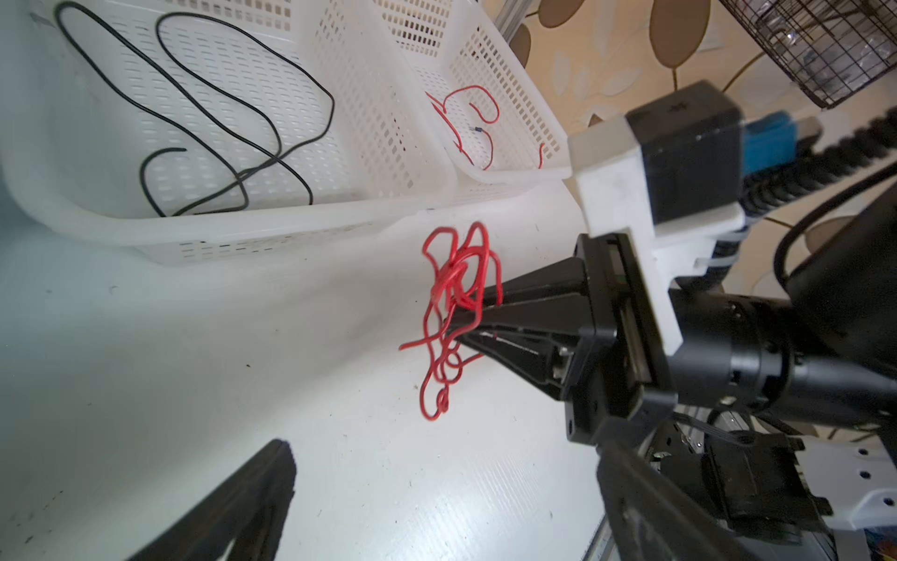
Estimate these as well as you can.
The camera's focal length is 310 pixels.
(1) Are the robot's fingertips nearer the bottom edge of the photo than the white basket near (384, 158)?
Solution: Yes.
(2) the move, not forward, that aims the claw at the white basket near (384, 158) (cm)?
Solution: left by 6.5 and up by 4.6
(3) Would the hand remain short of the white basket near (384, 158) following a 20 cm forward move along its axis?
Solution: Yes.
